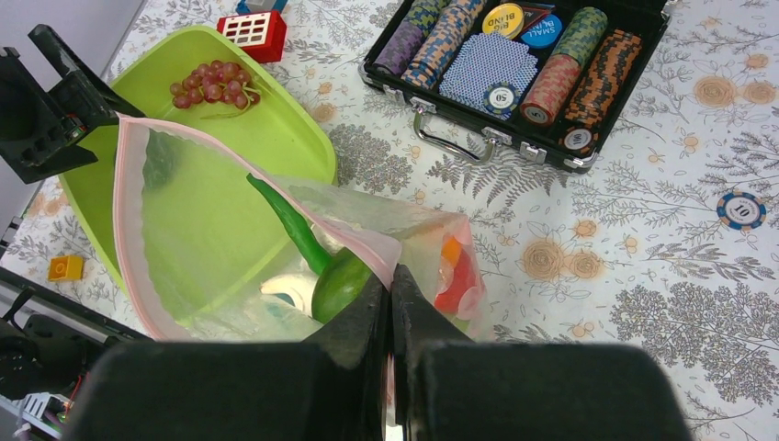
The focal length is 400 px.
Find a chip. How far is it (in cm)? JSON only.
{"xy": [739, 206], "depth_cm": 38.9}
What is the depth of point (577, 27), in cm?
43.8
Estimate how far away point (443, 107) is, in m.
0.456
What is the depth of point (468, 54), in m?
0.476
